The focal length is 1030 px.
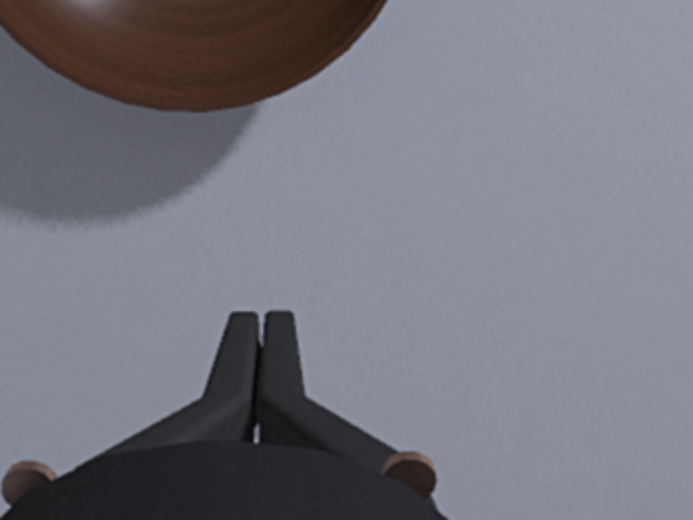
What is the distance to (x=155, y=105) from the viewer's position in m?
0.384

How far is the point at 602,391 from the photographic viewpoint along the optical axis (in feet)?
1.621

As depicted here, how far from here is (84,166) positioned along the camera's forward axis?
0.439 metres

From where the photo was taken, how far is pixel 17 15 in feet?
1.230

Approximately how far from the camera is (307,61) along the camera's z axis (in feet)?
1.262

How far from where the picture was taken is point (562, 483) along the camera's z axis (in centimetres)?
51.4

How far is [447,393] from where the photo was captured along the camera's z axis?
0.491 metres
